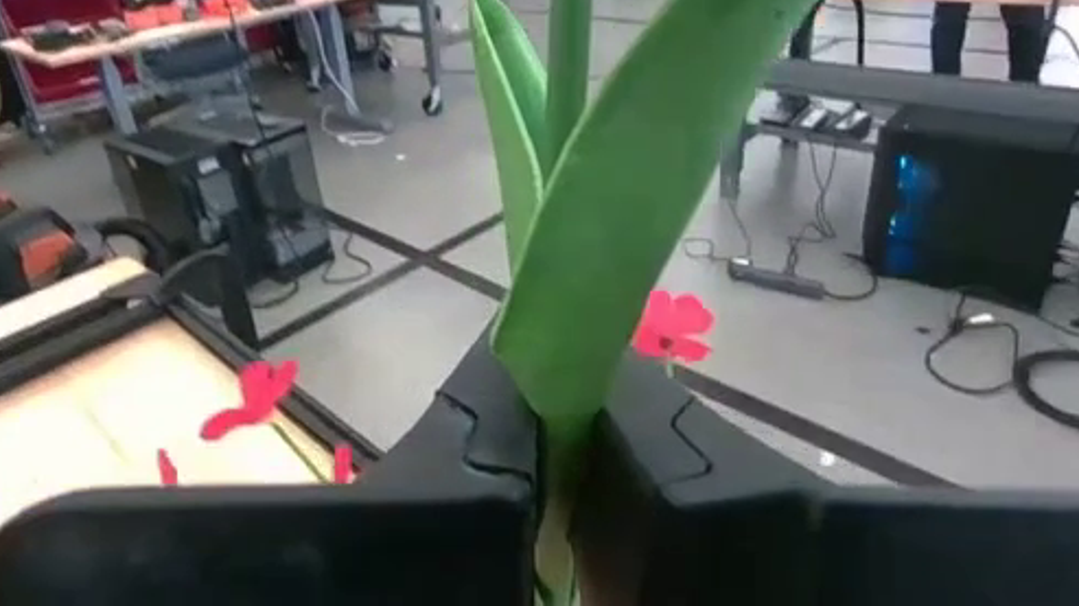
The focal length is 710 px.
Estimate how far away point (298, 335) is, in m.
2.12
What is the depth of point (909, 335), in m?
1.85
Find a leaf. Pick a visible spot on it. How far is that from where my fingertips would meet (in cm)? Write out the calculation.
Where the fingertips would meet: pixel (547, 337), depth ≈ 10.9 cm
Leaf: pixel (637, 160), depth ≈ 7.1 cm
Ahead = object depth - fingertip depth = 7.1 - 10.9 = -3.8 cm
Right of the fingertips ≈ 0.5 cm
Down from the fingertips ≈ -2.4 cm
Total distance = sqrt(ahead^2 + right^2 + down^2) = sqrt((-3.8)^2 + 0.5^2 + (-2.4)^2) = 4.5 cm
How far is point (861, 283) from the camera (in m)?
2.08
